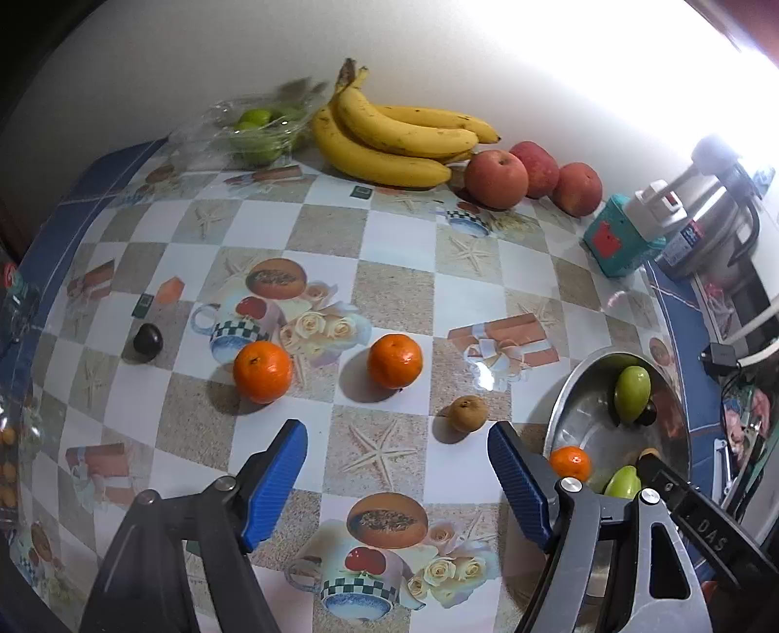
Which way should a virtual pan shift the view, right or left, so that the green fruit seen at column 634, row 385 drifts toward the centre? right
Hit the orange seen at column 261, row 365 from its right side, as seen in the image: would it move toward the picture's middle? no
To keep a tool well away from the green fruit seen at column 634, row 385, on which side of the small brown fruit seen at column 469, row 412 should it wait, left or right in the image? left
